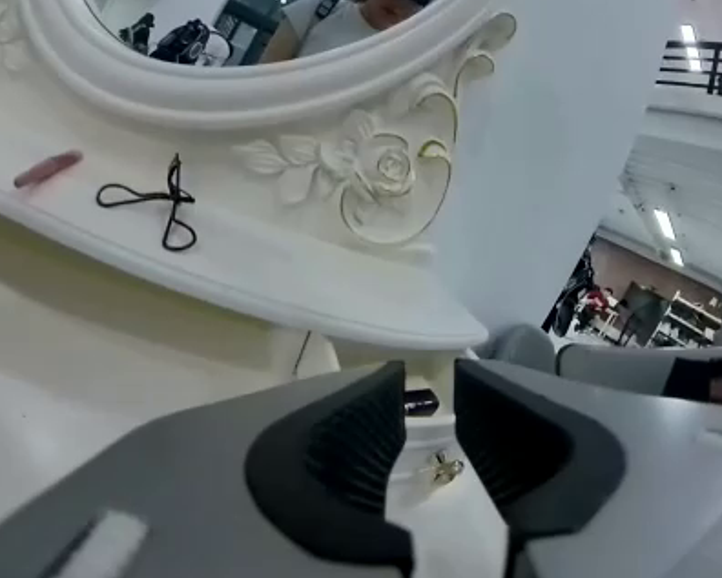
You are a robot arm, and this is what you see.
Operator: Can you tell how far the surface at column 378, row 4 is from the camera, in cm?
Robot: About 17.5 centimeters
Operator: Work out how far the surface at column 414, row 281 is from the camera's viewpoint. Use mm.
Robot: About 309 millimeters
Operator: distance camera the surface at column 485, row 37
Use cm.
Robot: About 19.6 centimeters
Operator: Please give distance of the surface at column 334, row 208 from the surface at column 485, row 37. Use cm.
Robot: About 25.4 centimeters
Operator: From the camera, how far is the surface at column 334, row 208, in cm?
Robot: About 27.1 centimeters
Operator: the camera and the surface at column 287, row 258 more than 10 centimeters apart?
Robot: Yes
